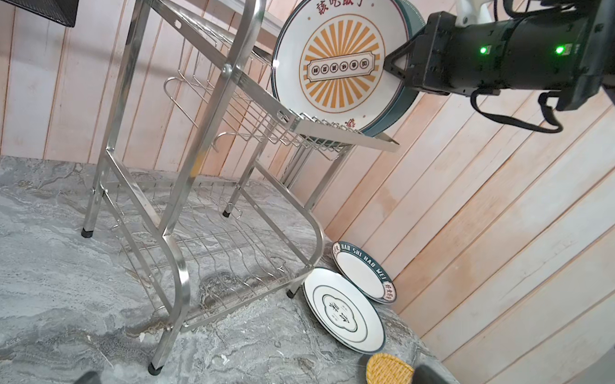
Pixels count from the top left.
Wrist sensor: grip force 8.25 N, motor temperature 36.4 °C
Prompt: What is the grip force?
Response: The grip force is 8.25 N.

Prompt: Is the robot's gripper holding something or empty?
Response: The gripper is holding the edge of a large plate.

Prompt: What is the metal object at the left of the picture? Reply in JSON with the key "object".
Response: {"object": "wire rack"}

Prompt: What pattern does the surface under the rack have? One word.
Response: Marble

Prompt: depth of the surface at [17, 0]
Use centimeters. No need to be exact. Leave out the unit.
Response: 30

